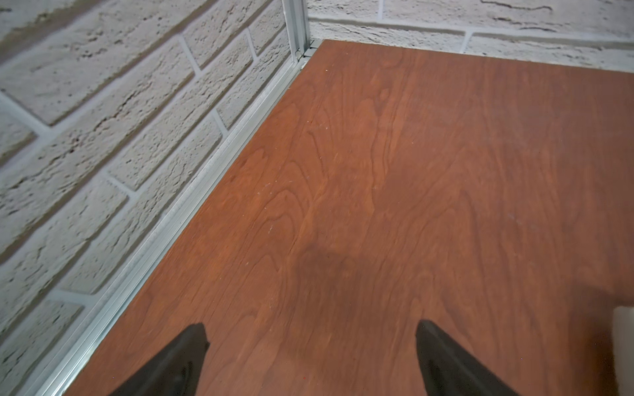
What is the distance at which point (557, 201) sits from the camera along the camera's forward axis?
0.217 m

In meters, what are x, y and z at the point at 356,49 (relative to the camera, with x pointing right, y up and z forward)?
(0.077, 0.251, 0.386)

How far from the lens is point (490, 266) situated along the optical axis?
19.5 centimetres

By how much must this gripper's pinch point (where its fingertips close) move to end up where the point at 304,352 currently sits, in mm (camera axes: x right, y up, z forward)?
(-6, -62, 85)

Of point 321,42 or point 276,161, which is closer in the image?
point 276,161

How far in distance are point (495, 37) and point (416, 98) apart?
171mm

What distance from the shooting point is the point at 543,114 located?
0.887ft

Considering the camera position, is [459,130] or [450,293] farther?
[459,130]

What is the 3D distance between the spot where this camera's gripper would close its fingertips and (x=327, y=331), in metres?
0.103

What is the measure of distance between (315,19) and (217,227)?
41.5cm

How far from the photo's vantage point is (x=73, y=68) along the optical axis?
184 millimetres

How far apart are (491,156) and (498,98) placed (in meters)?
0.099

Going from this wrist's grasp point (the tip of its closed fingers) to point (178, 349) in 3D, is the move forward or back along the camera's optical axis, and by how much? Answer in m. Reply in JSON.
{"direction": "back", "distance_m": 0.020}

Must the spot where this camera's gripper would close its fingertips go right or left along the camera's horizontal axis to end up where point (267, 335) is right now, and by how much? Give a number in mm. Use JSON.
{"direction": "left", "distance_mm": 38}

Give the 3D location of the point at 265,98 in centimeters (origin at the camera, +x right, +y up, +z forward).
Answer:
(-7.9, 17.0, 38.1)

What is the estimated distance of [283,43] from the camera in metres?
0.420

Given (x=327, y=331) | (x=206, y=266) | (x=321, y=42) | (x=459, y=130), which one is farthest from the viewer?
(x=321, y=42)

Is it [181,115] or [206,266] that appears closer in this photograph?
[206,266]

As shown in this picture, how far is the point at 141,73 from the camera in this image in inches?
9.00

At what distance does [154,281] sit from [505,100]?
1.516 feet

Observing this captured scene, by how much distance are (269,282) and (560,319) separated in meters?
0.236

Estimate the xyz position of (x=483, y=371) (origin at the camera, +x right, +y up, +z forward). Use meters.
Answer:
(0.051, -0.047, 0.066)

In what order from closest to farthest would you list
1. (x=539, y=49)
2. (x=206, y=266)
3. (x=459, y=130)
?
(x=206, y=266)
(x=459, y=130)
(x=539, y=49)

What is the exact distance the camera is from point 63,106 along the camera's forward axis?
185 millimetres

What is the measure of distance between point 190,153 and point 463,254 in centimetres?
34.4

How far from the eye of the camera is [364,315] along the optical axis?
188 mm

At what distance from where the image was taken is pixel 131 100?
0.227 m
